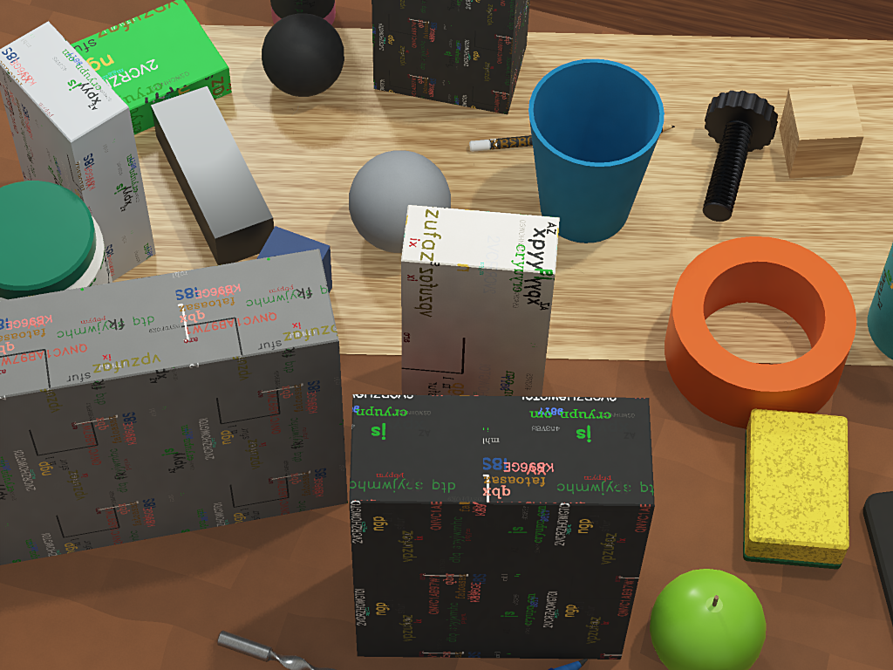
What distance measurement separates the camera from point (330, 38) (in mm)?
1405

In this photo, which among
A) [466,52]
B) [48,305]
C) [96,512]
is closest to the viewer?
[48,305]

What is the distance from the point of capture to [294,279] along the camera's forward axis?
3.720ft

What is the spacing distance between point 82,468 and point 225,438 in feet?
0.268

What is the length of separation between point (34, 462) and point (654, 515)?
0.378m

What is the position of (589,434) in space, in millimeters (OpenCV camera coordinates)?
(74, 52, 1077)

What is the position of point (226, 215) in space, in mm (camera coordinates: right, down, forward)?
(-142, -77, 1346)

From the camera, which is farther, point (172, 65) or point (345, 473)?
point (172, 65)

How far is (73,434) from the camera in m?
1.139

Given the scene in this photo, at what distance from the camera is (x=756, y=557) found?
1255 mm

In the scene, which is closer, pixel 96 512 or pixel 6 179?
pixel 96 512

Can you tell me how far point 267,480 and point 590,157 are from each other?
333mm

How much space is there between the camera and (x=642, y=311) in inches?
53.24

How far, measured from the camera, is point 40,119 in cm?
124.9

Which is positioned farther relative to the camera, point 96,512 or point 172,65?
point 172,65

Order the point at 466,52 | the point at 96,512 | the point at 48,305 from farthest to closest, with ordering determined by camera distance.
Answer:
the point at 466,52, the point at 96,512, the point at 48,305

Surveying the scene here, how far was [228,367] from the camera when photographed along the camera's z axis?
1.114 m

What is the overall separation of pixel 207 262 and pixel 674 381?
31.5 centimetres

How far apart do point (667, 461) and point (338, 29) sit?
0.405 meters

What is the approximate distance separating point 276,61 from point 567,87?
0.203 meters

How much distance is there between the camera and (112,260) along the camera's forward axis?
134.0 centimetres

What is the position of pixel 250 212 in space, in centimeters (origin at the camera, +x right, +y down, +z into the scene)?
(-12.7, -7.9, 134.7)

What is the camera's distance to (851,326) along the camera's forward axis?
4.239ft
